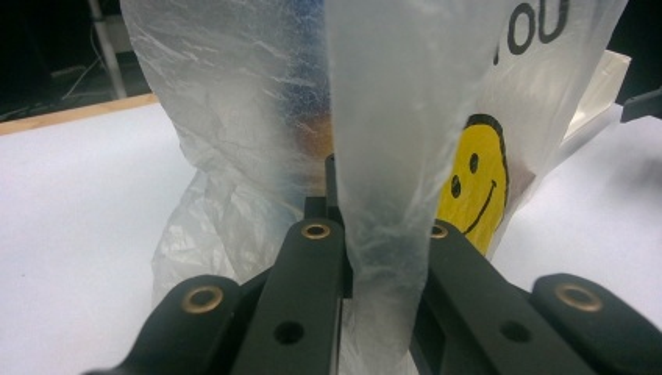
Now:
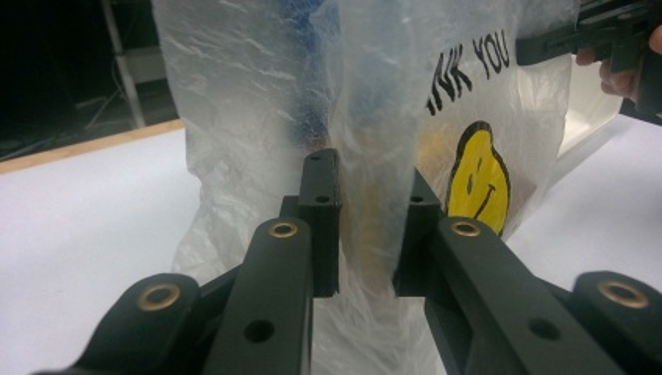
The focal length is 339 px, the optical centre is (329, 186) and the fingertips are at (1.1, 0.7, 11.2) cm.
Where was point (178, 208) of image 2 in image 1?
[156, 185]
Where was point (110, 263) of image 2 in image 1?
[83, 243]
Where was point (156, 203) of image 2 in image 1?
[133, 180]
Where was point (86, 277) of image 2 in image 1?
[56, 259]
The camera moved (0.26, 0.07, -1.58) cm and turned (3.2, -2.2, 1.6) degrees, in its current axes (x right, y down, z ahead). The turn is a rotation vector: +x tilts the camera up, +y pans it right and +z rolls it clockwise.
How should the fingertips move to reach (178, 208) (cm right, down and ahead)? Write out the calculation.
Match in image 1: (156, 185)
Lens distortion: small
Without the rotation = (156, 185) rotated by (-3.2, 2.2, -1.6) degrees = (172, 208)
Parallax in x = 172 - 178 = -6 px, too small to triangulate
Estimated depth: about 30.5 cm
Right of the camera = (x - centre x) * depth / focal length = (178 - 329) * 30.5 / 339 = -13.6 cm
Down from the camera = (y - centre y) * depth / focal length = (208 - 186) * 30.5 / 339 = 2.0 cm
From the fingertips = (right, down, depth) - fingertips = (-13.6, 2.0, 30.5) - (1.1, 0.7, 11.2) = (-14.7, 1.3, 19.3) cm
Is that point where the fingertips would close? no
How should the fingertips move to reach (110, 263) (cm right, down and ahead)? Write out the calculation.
Match in image 1: (83, 243)
Lens distortion: small, but the parallax is too slight for a reliable depth
Estimated depth: about 25.1 cm
Right of the camera: about -16.4 cm
Down from the camera: about 5.7 cm
From the fingertips = (right, down, depth) - fingertips = (-16.4, 5.7, 25.1) - (1.1, 0.7, 11.2) = (-17.5, 5.0, 13.9) cm
Is that point where the fingertips would close? no
